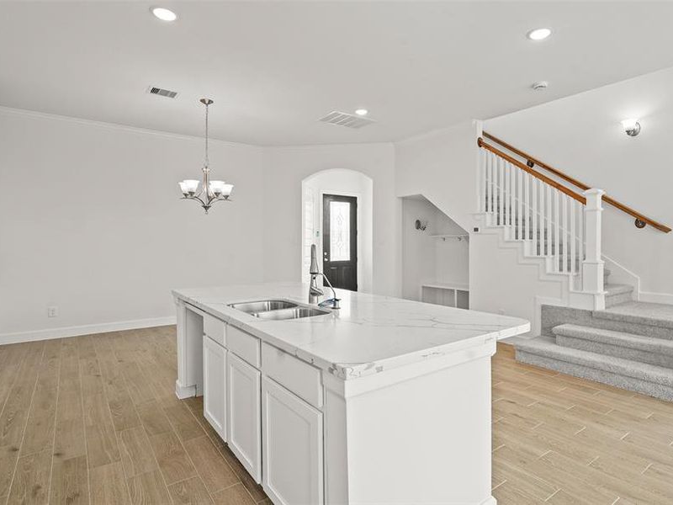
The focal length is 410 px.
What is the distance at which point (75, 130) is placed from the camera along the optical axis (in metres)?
5.30

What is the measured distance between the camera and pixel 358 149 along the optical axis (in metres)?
6.42

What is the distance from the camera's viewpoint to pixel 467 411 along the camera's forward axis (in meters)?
1.69

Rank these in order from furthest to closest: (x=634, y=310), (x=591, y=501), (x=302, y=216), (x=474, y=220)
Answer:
(x=302, y=216) > (x=474, y=220) > (x=634, y=310) > (x=591, y=501)

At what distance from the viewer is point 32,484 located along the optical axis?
215 cm

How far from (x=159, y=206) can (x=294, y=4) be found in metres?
4.01

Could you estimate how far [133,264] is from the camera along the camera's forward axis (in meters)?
5.70

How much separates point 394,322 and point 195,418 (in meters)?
1.75

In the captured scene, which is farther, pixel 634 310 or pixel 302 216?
pixel 302 216

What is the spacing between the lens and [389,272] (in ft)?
20.7

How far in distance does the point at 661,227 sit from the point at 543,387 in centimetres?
253

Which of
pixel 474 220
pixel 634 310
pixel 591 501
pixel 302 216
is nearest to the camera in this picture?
pixel 591 501

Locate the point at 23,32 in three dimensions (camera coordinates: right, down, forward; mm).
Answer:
(-2264, -1598, 3089)

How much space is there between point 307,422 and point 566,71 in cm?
370

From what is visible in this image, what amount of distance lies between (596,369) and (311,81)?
3.63m

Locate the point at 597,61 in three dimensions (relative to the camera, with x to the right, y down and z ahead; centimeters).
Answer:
(219, -160, 335)

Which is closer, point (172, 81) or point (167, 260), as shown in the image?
point (172, 81)

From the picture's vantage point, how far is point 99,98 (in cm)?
446

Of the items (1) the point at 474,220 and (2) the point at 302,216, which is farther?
(2) the point at 302,216

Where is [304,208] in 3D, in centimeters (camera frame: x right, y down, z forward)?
(-54, -77, 715)

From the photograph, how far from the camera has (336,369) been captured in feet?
4.29

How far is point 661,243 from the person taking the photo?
4408 millimetres

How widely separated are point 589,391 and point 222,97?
14.4 ft
